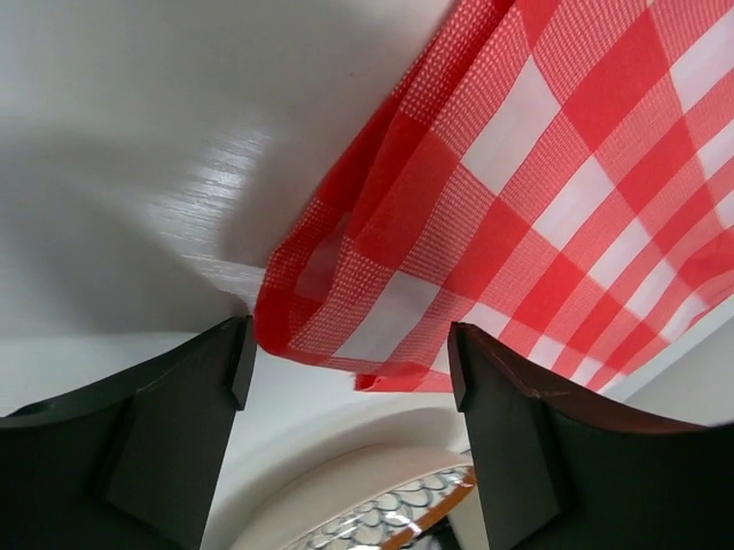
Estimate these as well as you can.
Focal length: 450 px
In camera coordinates, the spot at pixel (361, 127) has a depth of 11 cm.
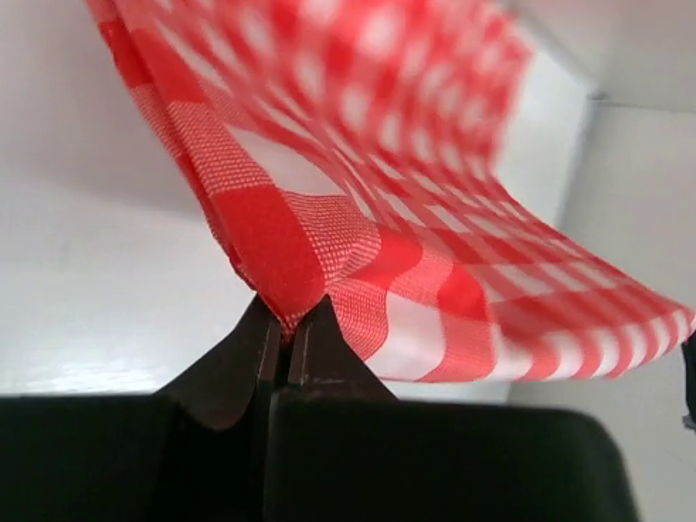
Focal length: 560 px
In camera coordinates, the spot at pixel (36, 389) has a depth of 33 cm.
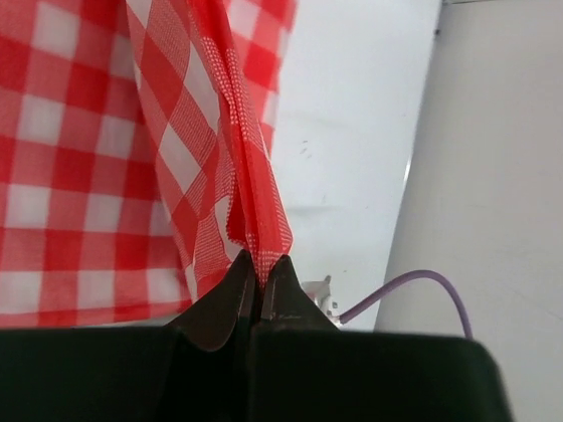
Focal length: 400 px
In camera coordinates, the spot at pixel (426, 247) has a depth of 77 cm.
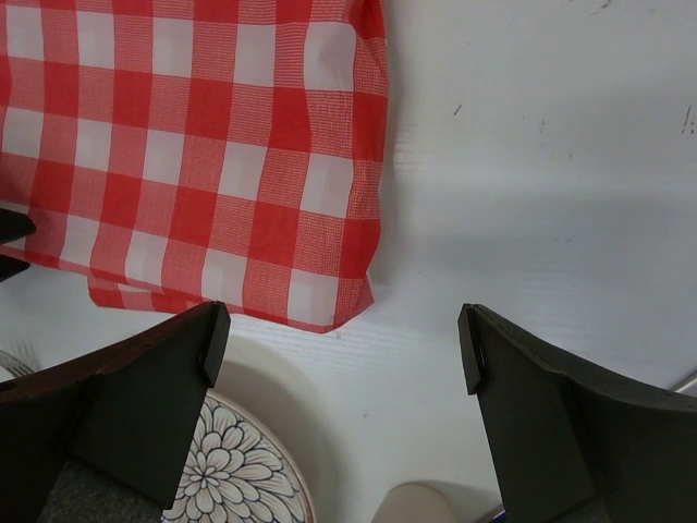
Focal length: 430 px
In camera coordinates, the spot at pixel (181, 411) has a depth of 12 cm.
